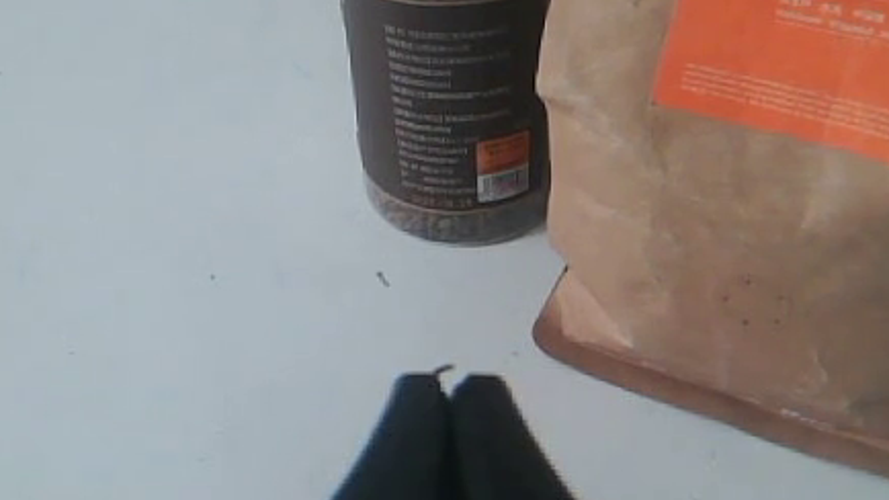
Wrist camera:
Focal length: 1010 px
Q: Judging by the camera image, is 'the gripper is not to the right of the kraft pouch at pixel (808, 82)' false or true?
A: True.
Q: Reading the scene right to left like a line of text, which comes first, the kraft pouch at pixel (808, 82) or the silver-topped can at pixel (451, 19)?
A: The kraft pouch.
